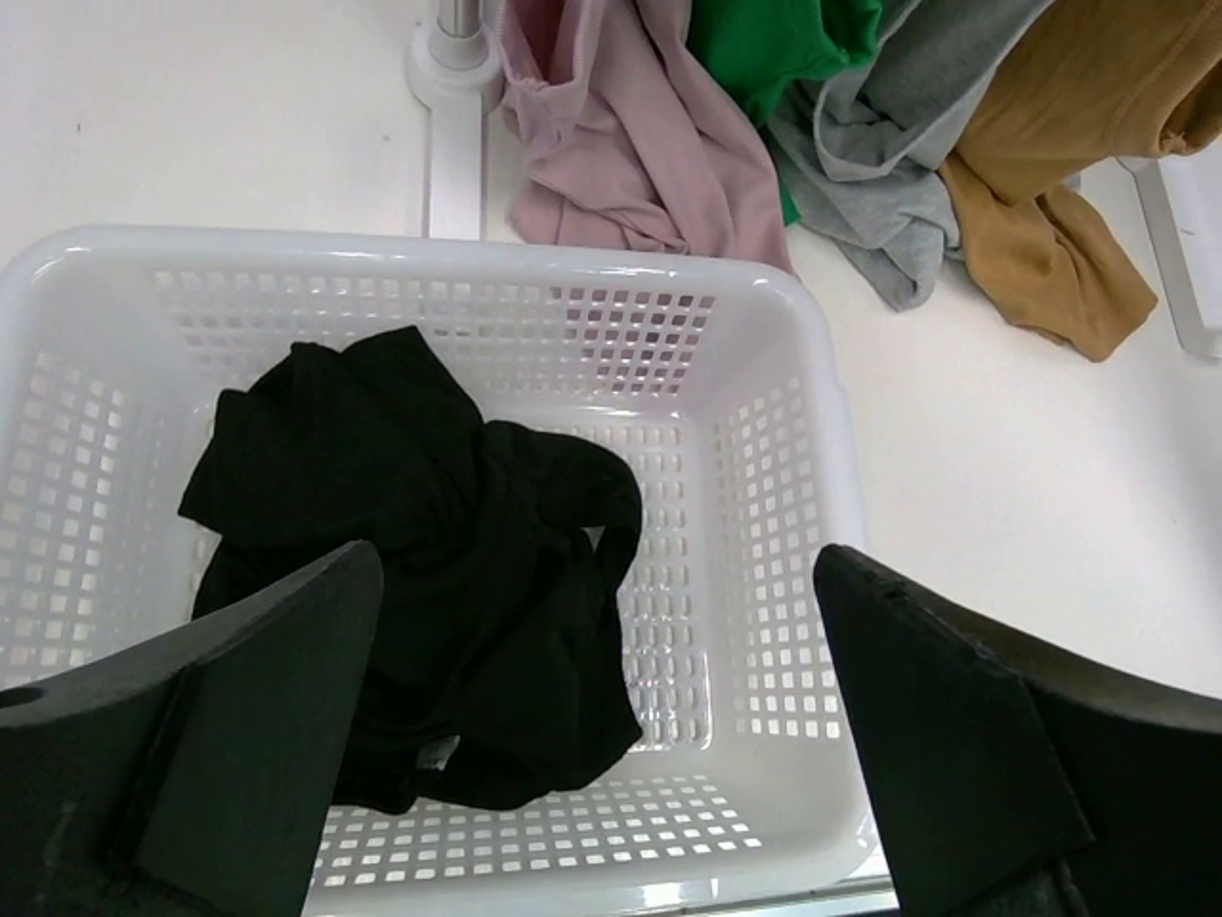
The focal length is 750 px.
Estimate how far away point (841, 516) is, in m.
0.32
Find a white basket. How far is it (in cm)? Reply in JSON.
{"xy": [802, 306], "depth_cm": 34.5}
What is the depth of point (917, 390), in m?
0.47
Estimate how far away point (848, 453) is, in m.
0.33
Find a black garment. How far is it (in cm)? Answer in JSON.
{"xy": [422, 574], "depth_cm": 29.8}
